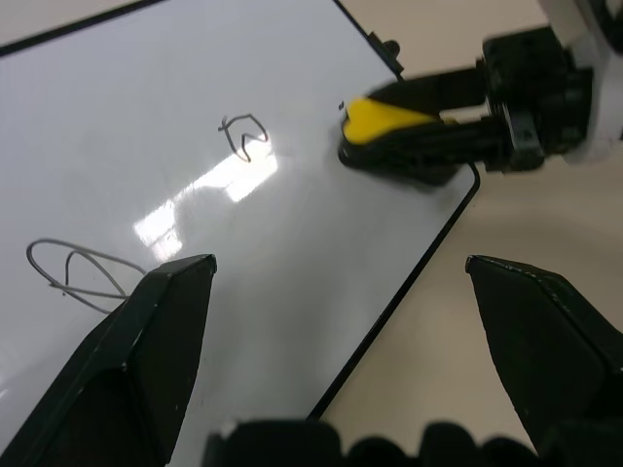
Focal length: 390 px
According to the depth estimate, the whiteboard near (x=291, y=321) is one hundred seventy-one millimetres from the camera.
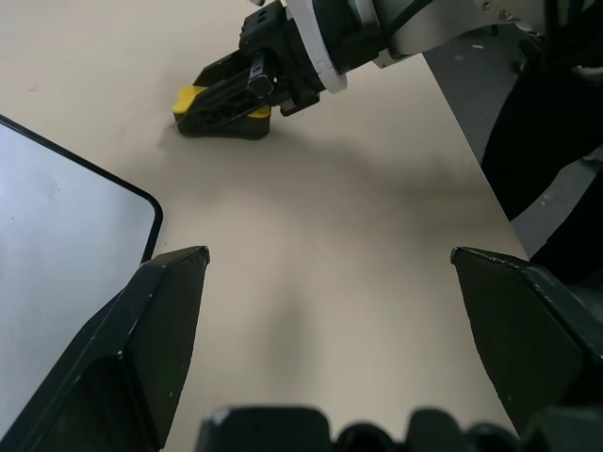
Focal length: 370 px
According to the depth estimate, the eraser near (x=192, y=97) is two hundred fifty-six millimetres from the camera.
